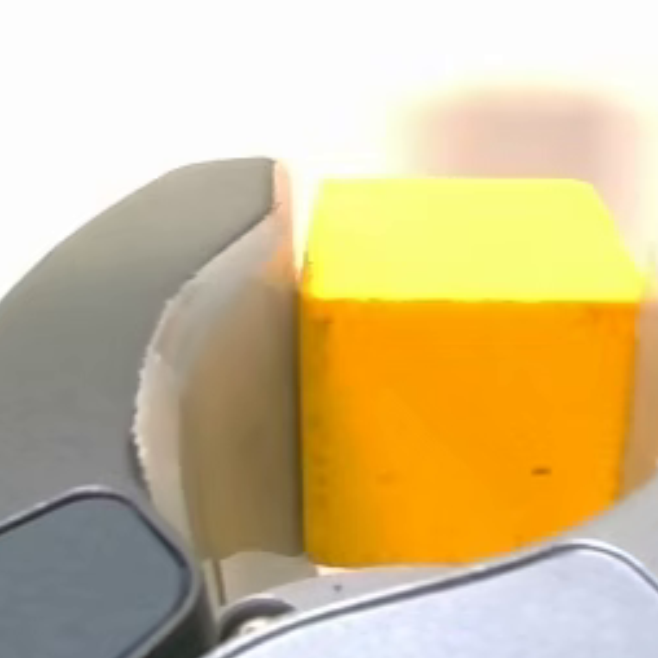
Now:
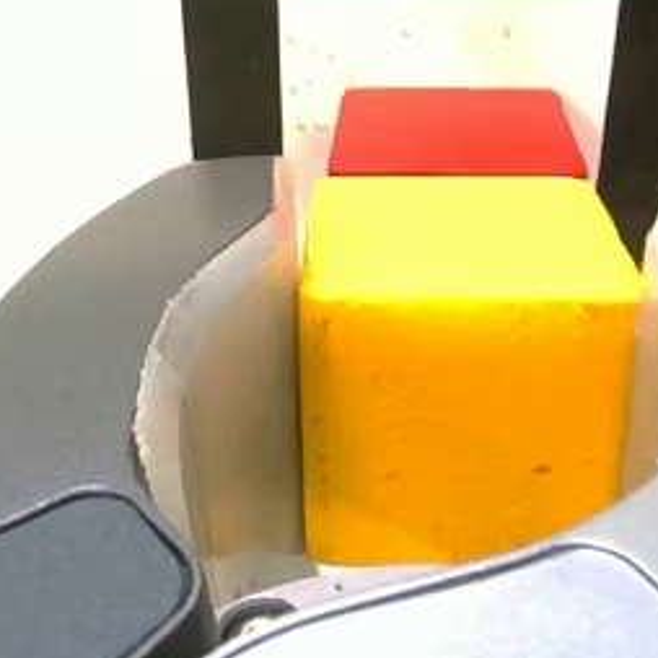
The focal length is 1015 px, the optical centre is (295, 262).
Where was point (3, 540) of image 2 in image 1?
on the gripper
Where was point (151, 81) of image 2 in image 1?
hidden
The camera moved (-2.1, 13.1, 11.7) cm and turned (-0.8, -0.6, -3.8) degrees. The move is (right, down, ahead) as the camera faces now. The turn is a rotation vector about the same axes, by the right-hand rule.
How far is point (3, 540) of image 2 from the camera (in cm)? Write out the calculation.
In image 1: it moves with the camera, so can't triangulate
Depth by eye ≈ 7.1 cm
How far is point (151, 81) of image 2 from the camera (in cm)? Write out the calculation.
In image 1: hidden, so can't triangulate
Depth by eye ≈ 19.6 cm
